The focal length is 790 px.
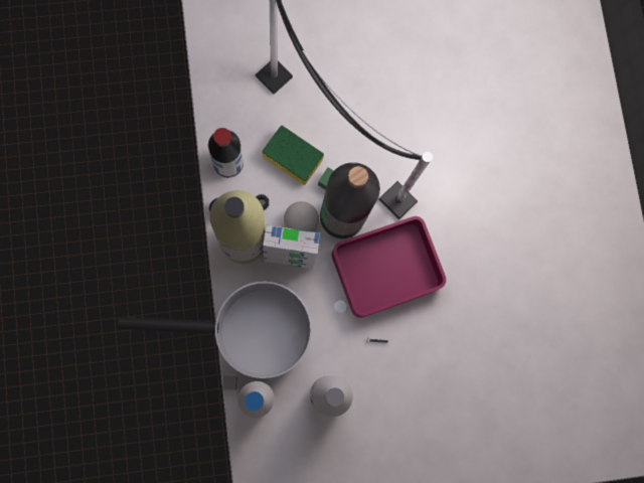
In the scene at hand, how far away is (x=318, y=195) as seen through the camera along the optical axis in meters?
1.535

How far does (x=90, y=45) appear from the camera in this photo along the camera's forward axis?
2497mm

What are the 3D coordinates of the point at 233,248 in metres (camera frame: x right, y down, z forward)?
(-0.148, 0.011, 1.324)

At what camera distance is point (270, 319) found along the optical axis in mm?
1485

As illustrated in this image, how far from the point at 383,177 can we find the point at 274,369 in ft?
1.403

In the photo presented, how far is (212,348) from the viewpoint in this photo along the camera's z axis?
235.7 cm

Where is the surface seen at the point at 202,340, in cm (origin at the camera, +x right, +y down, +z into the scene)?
(-35.6, 29.6, 235.9)

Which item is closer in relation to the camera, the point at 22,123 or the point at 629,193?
the point at 629,193

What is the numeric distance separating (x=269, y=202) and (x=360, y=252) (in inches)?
7.85

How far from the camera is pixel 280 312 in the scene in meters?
1.488

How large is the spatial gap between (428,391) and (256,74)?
27.45 inches

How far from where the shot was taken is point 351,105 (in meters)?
1.570

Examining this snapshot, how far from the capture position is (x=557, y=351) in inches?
59.39

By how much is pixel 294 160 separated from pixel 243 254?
22.8 cm

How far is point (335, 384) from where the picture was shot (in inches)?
52.02

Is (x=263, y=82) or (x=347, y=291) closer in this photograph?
(x=347, y=291)

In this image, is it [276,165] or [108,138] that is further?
[108,138]
